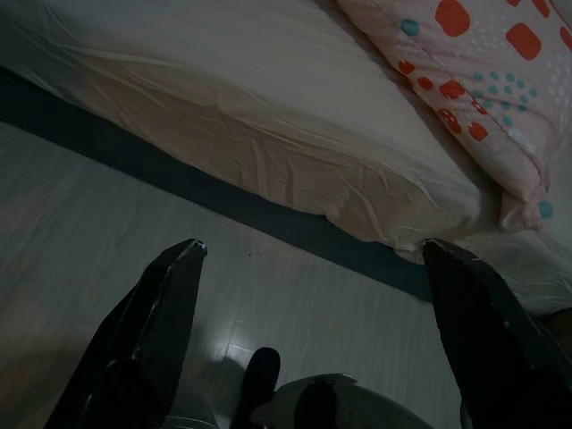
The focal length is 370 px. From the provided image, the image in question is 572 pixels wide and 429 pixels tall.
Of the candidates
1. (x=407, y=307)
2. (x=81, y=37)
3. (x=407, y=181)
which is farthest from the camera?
(x=407, y=307)

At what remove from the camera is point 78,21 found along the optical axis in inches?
17.97

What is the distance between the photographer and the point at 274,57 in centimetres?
51.8

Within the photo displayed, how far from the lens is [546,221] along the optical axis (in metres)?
0.55

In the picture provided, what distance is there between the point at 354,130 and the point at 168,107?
0.898ft

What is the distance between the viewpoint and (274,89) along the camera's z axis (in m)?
0.50

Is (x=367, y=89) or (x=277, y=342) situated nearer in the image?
(x=367, y=89)

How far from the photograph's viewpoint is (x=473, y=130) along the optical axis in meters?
0.52

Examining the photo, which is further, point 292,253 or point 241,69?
point 292,253

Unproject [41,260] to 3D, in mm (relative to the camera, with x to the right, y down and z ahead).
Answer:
(-454, 90, 665)

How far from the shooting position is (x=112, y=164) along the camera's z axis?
30.06 inches

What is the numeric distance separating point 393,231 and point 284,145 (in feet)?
0.88

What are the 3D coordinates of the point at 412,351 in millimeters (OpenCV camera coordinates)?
(324, 365, 941)

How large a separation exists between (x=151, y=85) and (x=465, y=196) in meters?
0.50

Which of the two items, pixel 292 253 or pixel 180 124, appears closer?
pixel 180 124

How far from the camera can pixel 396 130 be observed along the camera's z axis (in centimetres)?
54.2

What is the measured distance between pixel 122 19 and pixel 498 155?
543 millimetres

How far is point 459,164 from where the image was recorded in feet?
1.84

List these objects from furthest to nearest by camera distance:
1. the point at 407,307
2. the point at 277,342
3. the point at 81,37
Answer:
the point at 407,307, the point at 277,342, the point at 81,37

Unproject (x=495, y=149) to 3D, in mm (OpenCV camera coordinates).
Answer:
(297, -89, 517)

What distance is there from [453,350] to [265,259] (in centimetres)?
77.3

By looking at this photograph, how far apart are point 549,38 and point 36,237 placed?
0.94 metres

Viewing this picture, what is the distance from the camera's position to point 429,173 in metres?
0.55
